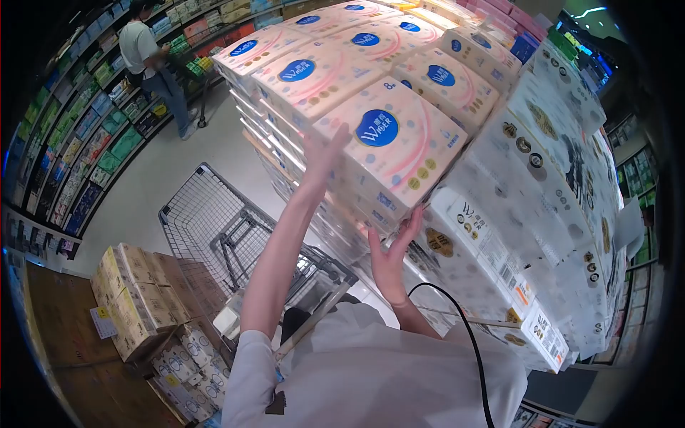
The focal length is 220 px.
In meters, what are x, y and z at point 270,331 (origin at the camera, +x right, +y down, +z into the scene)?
(-0.110, 0.186, 0.307)

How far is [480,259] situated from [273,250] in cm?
36.7

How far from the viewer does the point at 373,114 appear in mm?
401

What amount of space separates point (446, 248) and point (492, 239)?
0.101 m

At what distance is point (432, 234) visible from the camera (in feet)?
1.360

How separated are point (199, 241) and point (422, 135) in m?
1.150

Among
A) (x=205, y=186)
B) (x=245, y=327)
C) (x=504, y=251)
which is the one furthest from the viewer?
(x=205, y=186)

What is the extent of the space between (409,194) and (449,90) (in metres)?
0.310

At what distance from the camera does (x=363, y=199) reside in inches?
18.91

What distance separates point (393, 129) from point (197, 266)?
3.128ft

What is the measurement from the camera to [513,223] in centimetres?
31.3

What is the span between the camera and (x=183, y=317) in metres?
0.756

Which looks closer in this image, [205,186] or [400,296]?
[400,296]

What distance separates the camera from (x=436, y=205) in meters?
0.367

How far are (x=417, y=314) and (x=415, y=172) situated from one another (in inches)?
11.16

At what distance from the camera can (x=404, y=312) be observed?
393 mm

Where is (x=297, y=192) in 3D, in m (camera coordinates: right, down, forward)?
(-0.064, -0.038, 0.344)

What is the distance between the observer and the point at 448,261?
41.7 centimetres

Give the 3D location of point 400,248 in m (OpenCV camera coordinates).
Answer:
(0.112, 0.057, 0.383)

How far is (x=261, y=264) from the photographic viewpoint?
0.318m

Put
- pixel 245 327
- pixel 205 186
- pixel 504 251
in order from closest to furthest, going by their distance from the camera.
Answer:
pixel 245 327, pixel 504 251, pixel 205 186

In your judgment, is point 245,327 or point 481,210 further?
point 481,210

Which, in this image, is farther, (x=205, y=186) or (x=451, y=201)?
(x=205, y=186)
